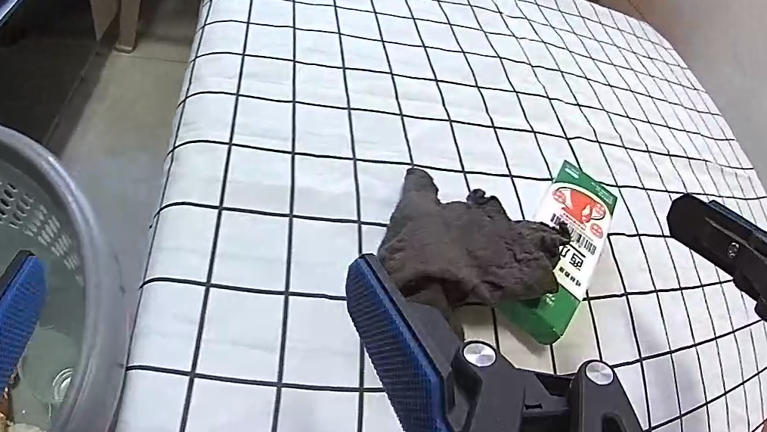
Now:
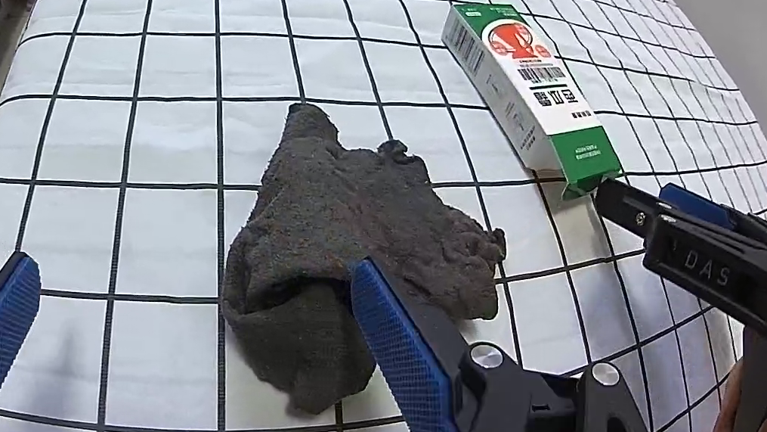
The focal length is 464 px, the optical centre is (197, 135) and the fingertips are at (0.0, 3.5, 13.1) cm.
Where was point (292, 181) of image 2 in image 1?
[414, 218]
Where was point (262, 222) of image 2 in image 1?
[395, 245]
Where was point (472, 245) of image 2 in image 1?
[539, 242]
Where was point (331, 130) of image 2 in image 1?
[434, 188]
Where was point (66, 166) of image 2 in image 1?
[246, 198]
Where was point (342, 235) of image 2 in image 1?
[448, 252]
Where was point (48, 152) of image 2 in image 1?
[231, 186]
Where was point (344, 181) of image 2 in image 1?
[444, 222]
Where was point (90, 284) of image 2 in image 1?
[270, 284]
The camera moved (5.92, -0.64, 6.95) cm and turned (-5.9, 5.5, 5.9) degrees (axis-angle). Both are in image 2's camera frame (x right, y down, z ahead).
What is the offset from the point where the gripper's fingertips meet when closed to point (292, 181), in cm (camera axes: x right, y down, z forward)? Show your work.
Same point in image 1: (414, 218)
Lens distortion: too large to triangulate
Depth ≈ 15.0 cm
Right of the camera = (x - centre x) · depth / focal length = (292 - 197) · 15.0 / 464 = 3.1 cm
Down from the camera = (y - centre y) · depth / focal length = (181 - 135) · 15.0 / 464 = 1.5 cm
From the fingertips = (right, down, depth) - fingertips = (3.1, 1.5, 15.0) - (0.0, 3.5, 13.1) = (3.1, -2.0, 1.9) cm
Would the fingertips close on that exact spot? no
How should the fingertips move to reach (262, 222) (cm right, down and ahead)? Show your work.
Same point in image 1: (395, 245)
Lens distortion: too large to triangulate
Depth ≈ 14.5 cm
Right of the camera = (x - centre x) · depth / focal length = (262 - 197) · 14.5 / 464 = 2.0 cm
Down from the camera = (y - centre y) · depth / focal length = (222 - 135) · 14.5 / 464 = 2.7 cm
From the fingertips = (right, down, depth) - fingertips = (2.0, 2.7, 14.5) - (0.0, 3.5, 13.1) = (2.0, -0.8, 1.4) cm
Would the fingertips close on that exact spot? no
